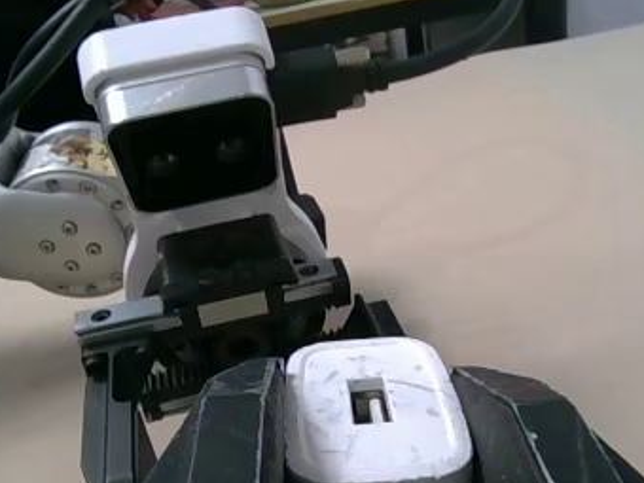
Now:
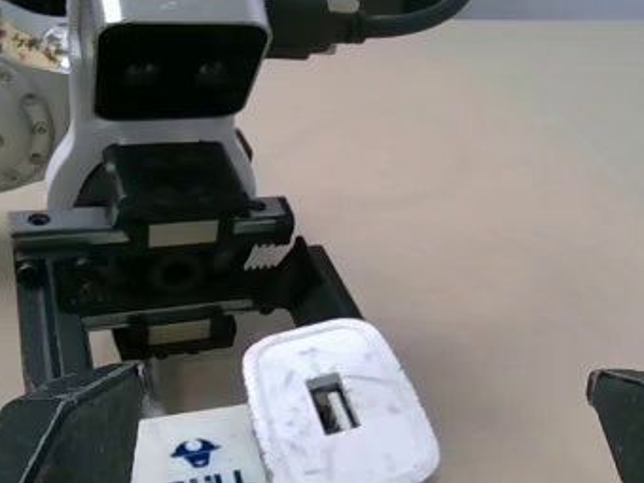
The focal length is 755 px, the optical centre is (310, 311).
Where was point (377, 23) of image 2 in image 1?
[394, 67]
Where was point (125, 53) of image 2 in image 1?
[141, 148]
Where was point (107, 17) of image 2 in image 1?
[112, 119]
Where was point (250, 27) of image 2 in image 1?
[250, 99]
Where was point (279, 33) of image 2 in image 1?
[300, 97]
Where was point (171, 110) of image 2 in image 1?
[209, 191]
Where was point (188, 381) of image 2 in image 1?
hidden
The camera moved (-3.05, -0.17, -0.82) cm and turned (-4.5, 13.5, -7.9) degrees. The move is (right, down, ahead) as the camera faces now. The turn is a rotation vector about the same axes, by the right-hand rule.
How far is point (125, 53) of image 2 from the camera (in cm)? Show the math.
Same point in image 1: (141, 148)
Lens distortion: small
With the camera's turn undone = (141, 148) rotated by (4.5, -13.5, 7.9) degrees = (-34, 31)
Disparity in x = -34 - 125 = -159 px
Pixels from centre = -34 - 310 = -344 px
Depth = (focal length * move right - pixels from centre * move ahead) / disparity = (755 * (-3.05) - (-344) * (-0.82)) / (-159) = (-2302.75 - 282.08) / (-159) = -2584.83 / (-159) = 16.3 cm
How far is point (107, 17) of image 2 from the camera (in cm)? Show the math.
Same point in image 1: (112, 119)
Lens distortion: small
With the camera's turn undone = (112, 119) rotated by (4.5, -13.5, 7.9) degrees = (-65, -9)
Disparity in x = -65 - 107 = -172 px
Pixels from centre = -65 - 310 = -375 px
Depth = (focal length * move right - pixels from centre * move ahead) / disparity = (755 * (-3.05) - (-375) * (-0.82)) / (-172) = (-2302.75 - 307.5) / (-172) = -2610.25 / (-172) = 15.2 cm
